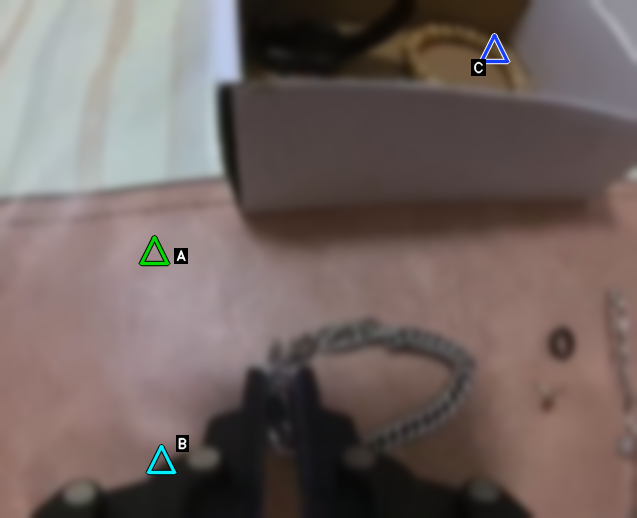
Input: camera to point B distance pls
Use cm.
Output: I'd estimate 11.6 centimetres.
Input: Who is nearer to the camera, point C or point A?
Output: The nearer one is point A.
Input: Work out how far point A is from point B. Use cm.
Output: Estimated: 7.6 centimetres.
